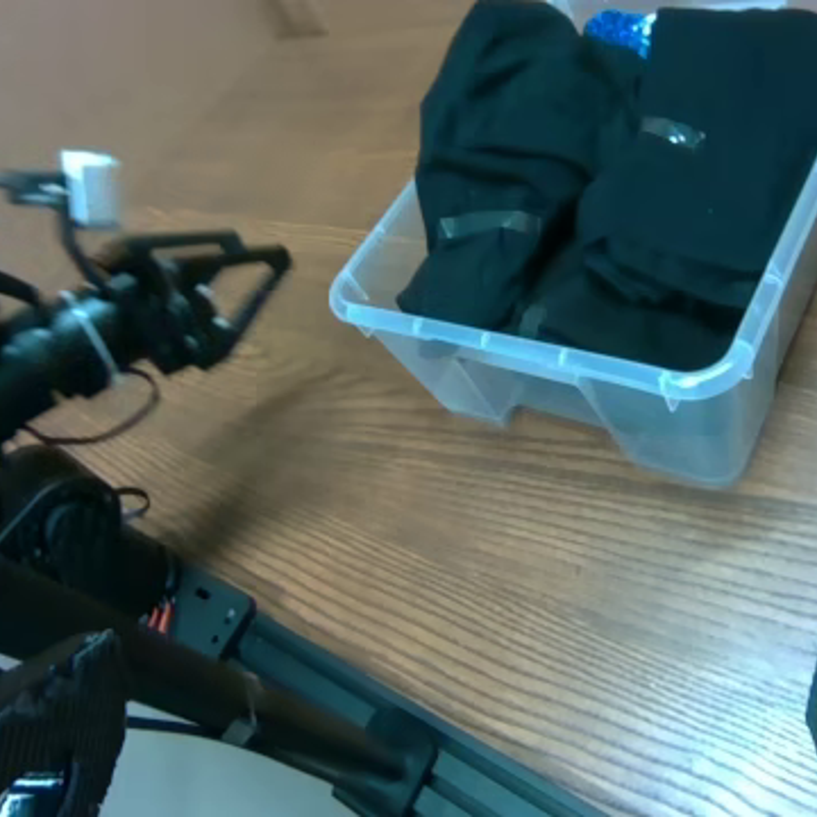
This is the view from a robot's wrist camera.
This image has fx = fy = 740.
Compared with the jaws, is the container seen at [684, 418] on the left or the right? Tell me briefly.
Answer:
Confirmed: right.
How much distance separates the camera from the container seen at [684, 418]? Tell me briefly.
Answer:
About 0.382 meters.
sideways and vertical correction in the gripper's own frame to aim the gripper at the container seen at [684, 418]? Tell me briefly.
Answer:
It's 0.110 meters right and 0.094 meters down.
